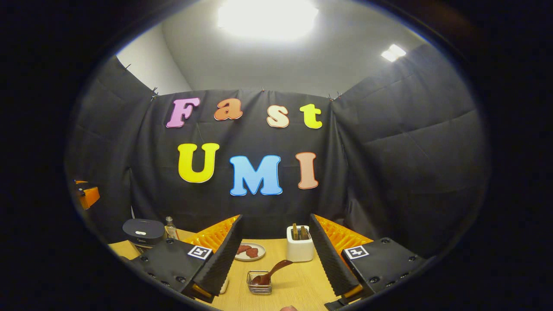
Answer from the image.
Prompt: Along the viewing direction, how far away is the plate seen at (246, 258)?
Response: 49.9 cm

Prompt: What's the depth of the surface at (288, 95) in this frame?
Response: 125.5 cm

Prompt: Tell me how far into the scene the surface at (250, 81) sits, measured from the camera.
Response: 256.2 cm

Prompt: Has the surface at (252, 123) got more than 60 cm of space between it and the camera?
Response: Yes

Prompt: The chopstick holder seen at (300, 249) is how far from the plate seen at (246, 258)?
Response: 28.2 cm

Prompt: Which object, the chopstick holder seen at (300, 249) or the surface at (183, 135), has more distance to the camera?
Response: The surface at (183, 135)

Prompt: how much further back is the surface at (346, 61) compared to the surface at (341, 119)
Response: 53.0 cm

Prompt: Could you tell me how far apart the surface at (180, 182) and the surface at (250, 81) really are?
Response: 271.3 cm

